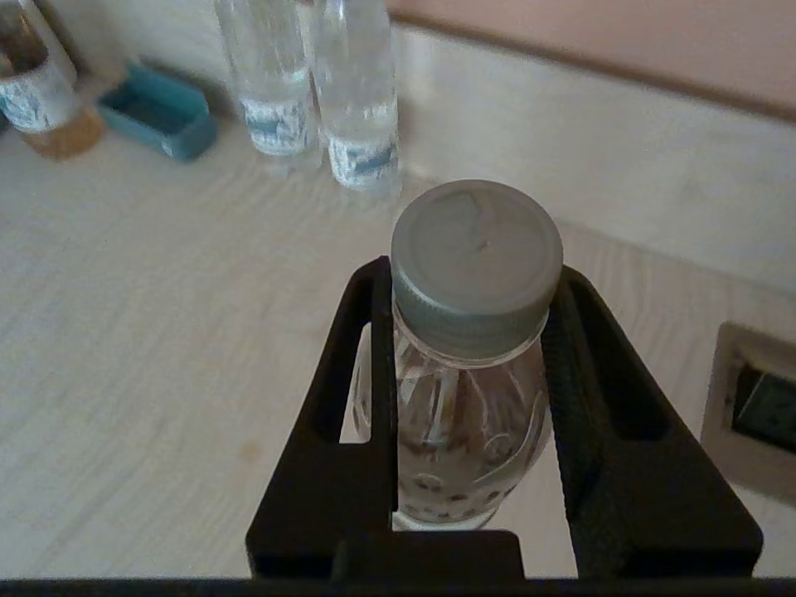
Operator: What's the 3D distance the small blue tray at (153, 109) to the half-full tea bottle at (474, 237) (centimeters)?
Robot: roughly 56.7 centimeters
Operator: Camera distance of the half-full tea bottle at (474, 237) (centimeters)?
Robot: The camera is 11.4 centimeters from the half-full tea bottle at (474, 237).
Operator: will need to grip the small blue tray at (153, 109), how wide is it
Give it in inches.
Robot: Something like 2.8 inches.
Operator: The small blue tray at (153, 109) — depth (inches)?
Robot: Approximately 21.9 inches.
